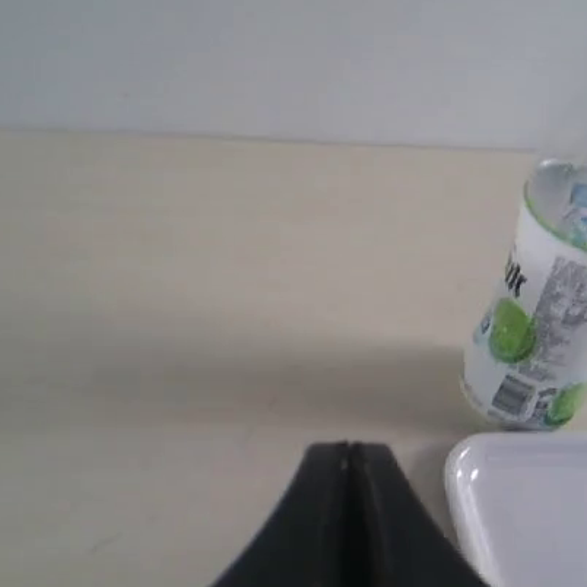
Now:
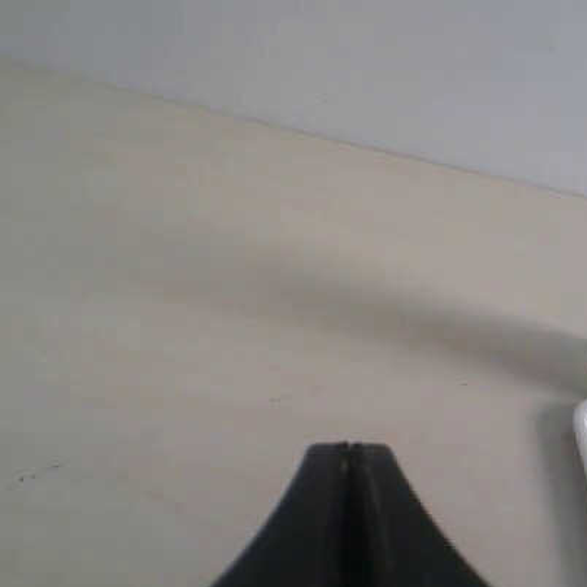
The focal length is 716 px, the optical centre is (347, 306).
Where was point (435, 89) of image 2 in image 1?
[257, 61]
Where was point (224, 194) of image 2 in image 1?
[23, 254]
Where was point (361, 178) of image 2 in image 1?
[191, 185]
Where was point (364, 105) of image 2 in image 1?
[179, 91]
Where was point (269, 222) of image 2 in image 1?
[82, 282]
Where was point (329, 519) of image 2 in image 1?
on the gripper
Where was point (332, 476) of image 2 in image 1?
on the gripper
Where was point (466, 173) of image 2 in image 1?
[314, 143]
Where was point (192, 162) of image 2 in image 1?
out of view
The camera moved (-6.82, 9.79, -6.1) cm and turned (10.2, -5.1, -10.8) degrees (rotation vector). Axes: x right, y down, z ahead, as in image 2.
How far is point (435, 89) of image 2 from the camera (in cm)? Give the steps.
Same point in image 1: (257, 61)
Lens distortion: small
Corrected for the turn = (257, 61) rotated by (-10.2, 5.1, 10.8) degrees = (357, 191)
Disparity in y = 191 - 89 = 102 px
Pixels from centre = 191 - 306 = -115 px
Depth = (focal length * move down - pixels from centre * move ahead) / disparity = (716 * 9.79 - (-115) * (-6.1)) / 102 = (7009.64 - 701.5) / 102 = 6308.14 / 102 = 61.8 cm
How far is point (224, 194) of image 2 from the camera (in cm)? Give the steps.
Same point in image 1: (23, 254)
Lens distortion: small
Corrected for the turn = (23, 254) rotated by (-10.2, 5.1, 10.8) degrees = (101, 329)
Disparity in y = 329 - 194 = 135 px
Pixels from centre = 329 - 306 = 23 px
Depth = (focal length * move down - pixels from centre * move ahead) / disparity = (716 * 9.79 - 23 * (-6.1)) / 135 = (7009.64 - (-140.3)) / 135 = 7149.94 / 135 = 53.0 cm
